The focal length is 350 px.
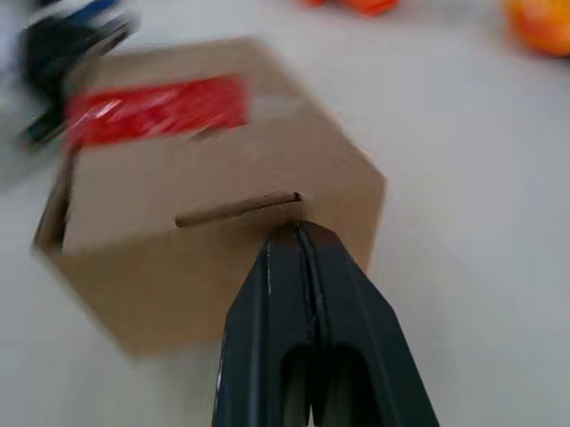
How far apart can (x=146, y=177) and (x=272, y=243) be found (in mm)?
48

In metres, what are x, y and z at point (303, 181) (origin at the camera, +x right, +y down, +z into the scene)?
(0.007, -0.008, 0.099)

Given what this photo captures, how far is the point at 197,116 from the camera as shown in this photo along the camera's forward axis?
5.03 inches

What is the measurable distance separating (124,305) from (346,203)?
0.07 meters

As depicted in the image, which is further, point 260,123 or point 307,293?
point 260,123

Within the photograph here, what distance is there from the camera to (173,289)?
9.9 cm

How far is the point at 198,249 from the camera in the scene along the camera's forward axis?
9.2 cm

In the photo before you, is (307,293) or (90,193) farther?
(90,193)

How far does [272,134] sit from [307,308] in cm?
7.1

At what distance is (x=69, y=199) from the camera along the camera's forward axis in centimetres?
10.1

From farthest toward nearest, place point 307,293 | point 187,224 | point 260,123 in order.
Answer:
1. point 260,123
2. point 187,224
3. point 307,293

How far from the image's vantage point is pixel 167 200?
0.309 ft

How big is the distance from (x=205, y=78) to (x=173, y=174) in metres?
0.07

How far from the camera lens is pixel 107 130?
0.12 metres

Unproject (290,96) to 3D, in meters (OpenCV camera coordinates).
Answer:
(0.004, -0.045, 0.138)

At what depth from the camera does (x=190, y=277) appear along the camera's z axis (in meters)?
0.10

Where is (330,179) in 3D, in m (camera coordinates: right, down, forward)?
(0.015, -0.009, 0.100)

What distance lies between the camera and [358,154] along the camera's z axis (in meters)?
0.11

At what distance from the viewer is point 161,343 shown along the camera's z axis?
11.1 centimetres

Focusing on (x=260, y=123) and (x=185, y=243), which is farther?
(x=260, y=123)

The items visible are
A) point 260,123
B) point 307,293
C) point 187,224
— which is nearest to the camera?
point 307,293

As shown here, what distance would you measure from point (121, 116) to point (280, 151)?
0.06 metres
